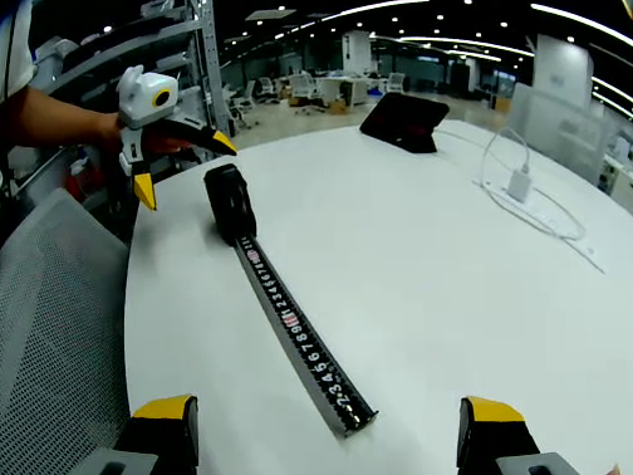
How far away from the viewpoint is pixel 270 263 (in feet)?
0.854

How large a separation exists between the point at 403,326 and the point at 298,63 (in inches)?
237.79

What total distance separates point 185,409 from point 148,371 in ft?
0.508

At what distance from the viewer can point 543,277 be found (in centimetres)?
22.9

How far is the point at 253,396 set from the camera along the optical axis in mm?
163

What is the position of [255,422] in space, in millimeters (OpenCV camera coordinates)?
(-44, 125, 147)

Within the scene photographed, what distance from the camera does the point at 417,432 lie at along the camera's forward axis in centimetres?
13.2

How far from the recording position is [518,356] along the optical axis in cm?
16.3

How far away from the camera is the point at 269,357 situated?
0.620ft

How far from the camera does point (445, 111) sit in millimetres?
493

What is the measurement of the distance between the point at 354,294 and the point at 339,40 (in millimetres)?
6294

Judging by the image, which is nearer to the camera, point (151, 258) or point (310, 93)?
point (151, 258)

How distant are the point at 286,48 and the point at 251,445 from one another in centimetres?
617.0

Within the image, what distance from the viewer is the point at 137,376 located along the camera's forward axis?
17.1cm

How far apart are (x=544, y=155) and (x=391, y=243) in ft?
3.123

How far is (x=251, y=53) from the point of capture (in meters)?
4.468

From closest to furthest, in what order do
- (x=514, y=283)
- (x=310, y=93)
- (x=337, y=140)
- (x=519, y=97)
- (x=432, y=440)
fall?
1. (x=432, y=440)
2. (x=514, y=283)
3. (x=337, y=140)
4. (x=519, y=97)
5. (x=310, y=93)

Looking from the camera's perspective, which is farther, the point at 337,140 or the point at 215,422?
the point at 337,140

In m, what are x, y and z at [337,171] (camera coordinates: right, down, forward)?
(0.034, -0.113, 0.446)

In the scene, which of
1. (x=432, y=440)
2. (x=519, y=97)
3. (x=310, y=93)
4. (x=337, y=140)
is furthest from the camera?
(x=310, y=93)

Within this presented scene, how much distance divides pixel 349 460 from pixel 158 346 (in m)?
0.187

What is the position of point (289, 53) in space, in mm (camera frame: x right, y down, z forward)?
(-615, -3961, 4681)

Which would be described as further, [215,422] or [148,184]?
[148,184]
